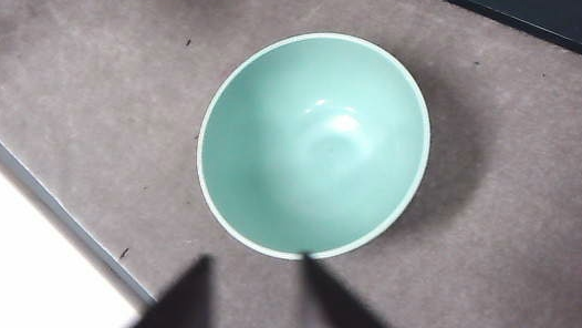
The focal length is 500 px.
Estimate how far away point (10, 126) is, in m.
0.42
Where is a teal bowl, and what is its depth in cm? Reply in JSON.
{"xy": [314, 139], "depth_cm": 30.1}
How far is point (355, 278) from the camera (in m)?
0.28
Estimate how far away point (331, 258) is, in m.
0.28
